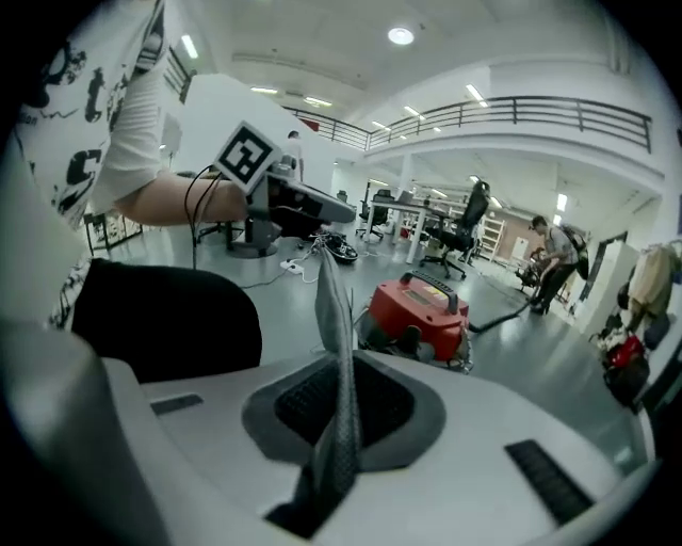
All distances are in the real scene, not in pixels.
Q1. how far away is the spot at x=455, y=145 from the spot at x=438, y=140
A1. 0.53 meters

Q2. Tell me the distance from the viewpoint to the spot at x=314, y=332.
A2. 0.78 meters

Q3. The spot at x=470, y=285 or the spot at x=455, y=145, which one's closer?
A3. the spot at x=470, y=285

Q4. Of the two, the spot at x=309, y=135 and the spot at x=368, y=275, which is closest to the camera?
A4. the spot at x=368, y=275

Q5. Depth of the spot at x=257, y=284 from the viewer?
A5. 1.06 meters

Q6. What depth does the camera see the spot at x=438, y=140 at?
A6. 2.95 meters

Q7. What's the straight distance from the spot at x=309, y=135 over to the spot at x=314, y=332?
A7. 4.65 meters

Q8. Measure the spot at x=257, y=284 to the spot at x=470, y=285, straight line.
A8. 2.35 meters

